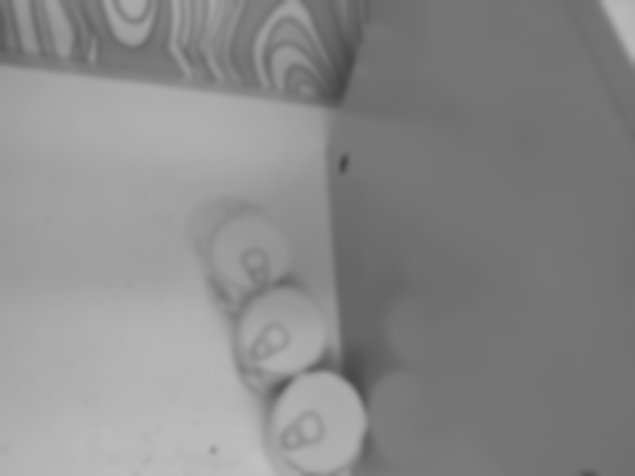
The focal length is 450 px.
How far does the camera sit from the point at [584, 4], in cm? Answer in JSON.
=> {"value_cm": 15.7}
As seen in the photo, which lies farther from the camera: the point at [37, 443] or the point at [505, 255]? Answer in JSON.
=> {"value": "point at [37, 443]"}
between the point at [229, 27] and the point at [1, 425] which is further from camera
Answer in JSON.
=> {"value": "point at [229, 27]"}
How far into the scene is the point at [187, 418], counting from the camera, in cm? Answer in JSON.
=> {"value_cm": 38.2}
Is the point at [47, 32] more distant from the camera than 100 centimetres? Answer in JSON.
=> {"value": false}
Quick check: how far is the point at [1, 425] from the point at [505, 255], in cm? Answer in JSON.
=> {"value_cm": 38.5}
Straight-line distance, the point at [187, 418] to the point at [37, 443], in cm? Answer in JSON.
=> {"value_cm": 10.9}
